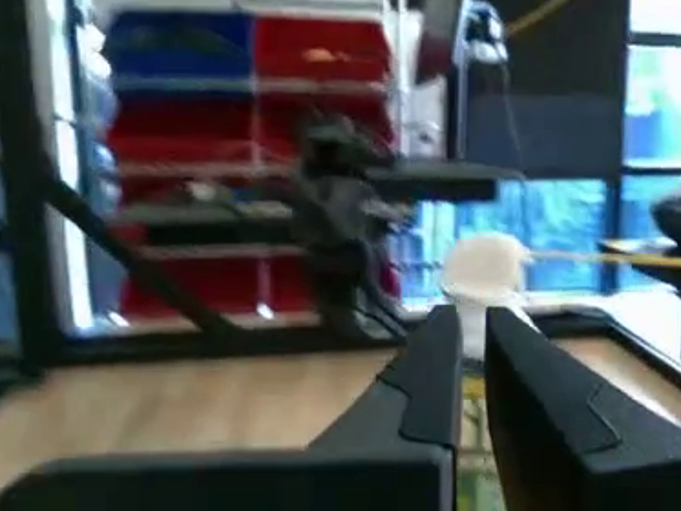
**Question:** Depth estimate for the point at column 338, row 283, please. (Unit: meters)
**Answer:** 0.8 metres

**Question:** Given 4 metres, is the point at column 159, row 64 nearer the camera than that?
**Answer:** yes

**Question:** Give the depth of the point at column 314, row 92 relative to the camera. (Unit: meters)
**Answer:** 2.5 metres

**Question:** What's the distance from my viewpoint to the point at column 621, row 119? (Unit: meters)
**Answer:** 3.5 metres

